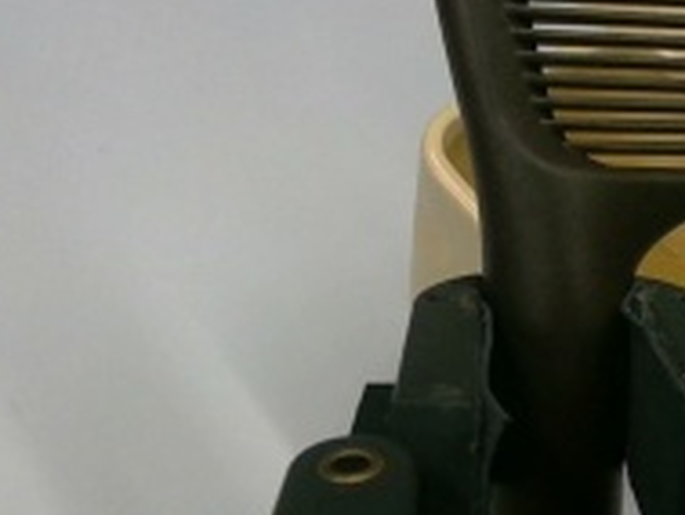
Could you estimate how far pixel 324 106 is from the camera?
0.35 metres

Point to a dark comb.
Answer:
(574,226)

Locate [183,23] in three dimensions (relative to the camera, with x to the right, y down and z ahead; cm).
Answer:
(-6.9, -10.6, 38.1)

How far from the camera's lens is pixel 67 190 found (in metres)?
0.33

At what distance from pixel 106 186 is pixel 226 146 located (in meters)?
0.05

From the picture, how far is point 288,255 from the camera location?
0.30 meters

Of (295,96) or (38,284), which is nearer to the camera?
(38,284)

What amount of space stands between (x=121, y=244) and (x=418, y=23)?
0.567 feet

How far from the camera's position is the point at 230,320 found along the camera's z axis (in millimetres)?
288

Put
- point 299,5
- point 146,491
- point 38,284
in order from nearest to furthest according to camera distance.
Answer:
point 146,491, point 38,284, point 299,5

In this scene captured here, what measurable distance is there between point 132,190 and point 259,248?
57mm

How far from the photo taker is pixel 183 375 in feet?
0.91

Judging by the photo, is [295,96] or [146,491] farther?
[295,96]

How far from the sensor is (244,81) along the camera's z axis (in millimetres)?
358

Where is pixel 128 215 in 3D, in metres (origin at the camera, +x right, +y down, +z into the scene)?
(-0.078, -0.015, 0.317)

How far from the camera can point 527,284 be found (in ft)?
0.29

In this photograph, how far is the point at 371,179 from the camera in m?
0.32
